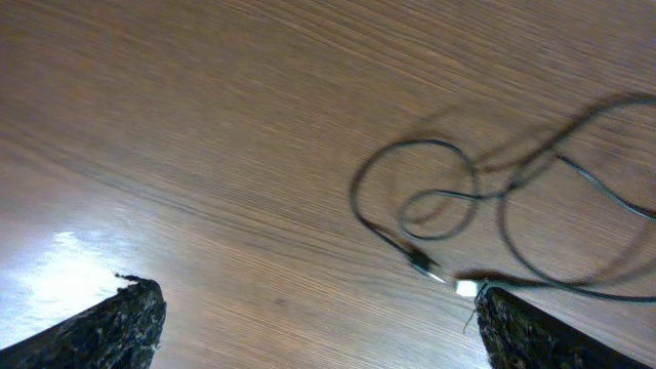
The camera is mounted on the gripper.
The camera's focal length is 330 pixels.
How far from the camera would you say the point at (366, 163) is?
A: 26 cm
B: 12 cm
A
distance camera the point at (368, 173)
A: 126 cm
B: 58 cm
C: 26 cm
D: 278 cm
C
How far is the point at (73, 214) from me, looking through this camera?
A: 59 cm
B: 28 cm
C: 6 cm
D: 13 cm
B
How long would a straight line from the point at (366, 163) to the point at (73, 214) be?
A: 37 cm
B: 25 cm
B
In this picture, how far from the camera is the point at (386, 147)?
A: 26 cm
B: 56 cm
C: 12 cm
D: 5 cm
A
what's the real distance the point at (248, 334) to the point at (386, 147)
A: 77 cm
B: 20 cm
C: 154 cm
D: 39 cm
B
How far is the point at (165, 147) from me, looking through this camera?
A: 27 cm
B: 13 cm
C: 3 cm
D: 6 cm
A
